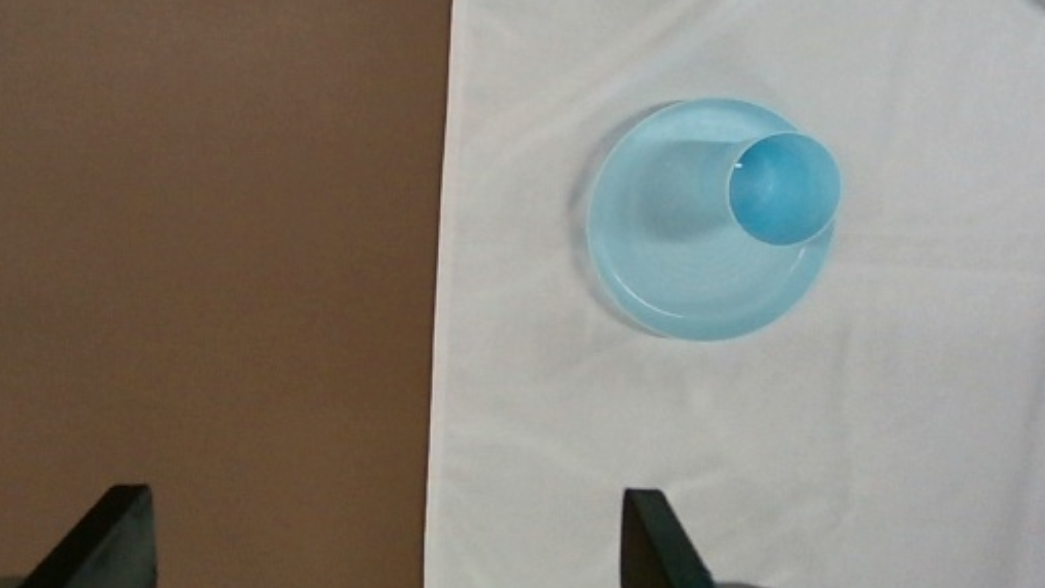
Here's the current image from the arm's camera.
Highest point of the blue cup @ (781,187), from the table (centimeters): 7.8
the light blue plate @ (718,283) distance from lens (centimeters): 61.4
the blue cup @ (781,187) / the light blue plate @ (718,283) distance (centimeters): 9.5
